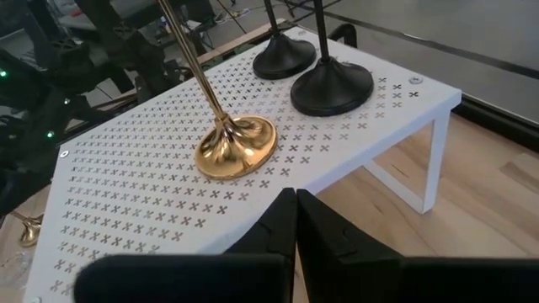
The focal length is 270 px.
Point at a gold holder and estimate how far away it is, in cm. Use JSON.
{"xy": [30, 222], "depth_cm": 44.9}
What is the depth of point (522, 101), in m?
1.40
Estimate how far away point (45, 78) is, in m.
0.45
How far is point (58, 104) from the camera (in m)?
0.46
